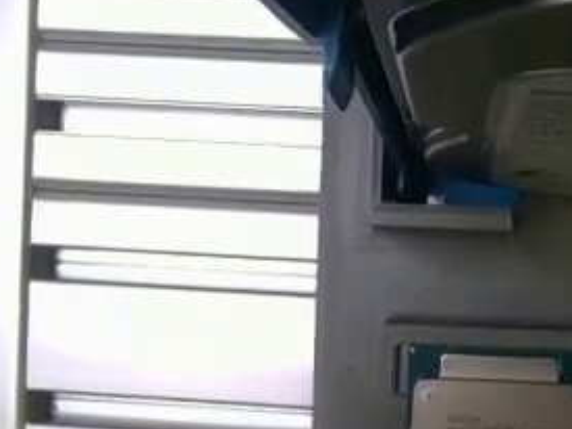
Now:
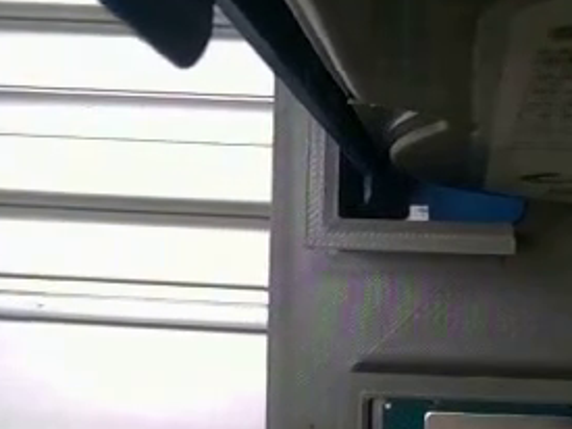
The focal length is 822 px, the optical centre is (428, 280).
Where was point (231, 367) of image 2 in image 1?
[286, 324]
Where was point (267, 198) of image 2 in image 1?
[316, 189]
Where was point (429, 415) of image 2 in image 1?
[444, 357]
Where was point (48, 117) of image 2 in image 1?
[140, 123]
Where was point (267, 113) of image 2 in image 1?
[317, 121]
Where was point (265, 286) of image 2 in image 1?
[314, 258]
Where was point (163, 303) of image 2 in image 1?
[231, 272]
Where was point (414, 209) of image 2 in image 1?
[432, 197]
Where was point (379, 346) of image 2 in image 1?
[405, 304]
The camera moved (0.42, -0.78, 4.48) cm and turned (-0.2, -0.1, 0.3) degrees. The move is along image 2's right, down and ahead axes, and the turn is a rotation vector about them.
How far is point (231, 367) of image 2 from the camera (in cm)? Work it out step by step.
Same point in image 1: (286, 324)
Lens distortion: small
Corrected for the turn = (286, 324) rotated by (0.2, 0.1, -0.3) degrees = (288, 322)
Disparity in x = 288 - 231 = 57 px
Pixels from centre = 288 - 428 = -140 px
Depth = (focal length × move right - pixels from centre × move ahead) / disparity = (822 × 0.42 - (-140) × 4.48) / 57 = (345.24 - (-627.2)) / 57 = 972.44 / 57 = 17.1 cm
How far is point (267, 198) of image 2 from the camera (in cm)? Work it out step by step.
Same point in image 1: (316, 189)
Lens distortion: small
Corrected for the turn = (316, 189) rotated by (0.2, 0.1, -0.3) degrees = (317, 187)
Disparity in x = 317 - 267 = 50 px
Pixels from centre = 317 - 428 = -111 px
Depth = (focal length × move right - pixels from centre × move ahead) / disparity = (822 × 0.42 - (-111) × 4.48) / 50 = (345.24 - (-497.28)) / 50 = 842.52 / 50 = 16.9 cm
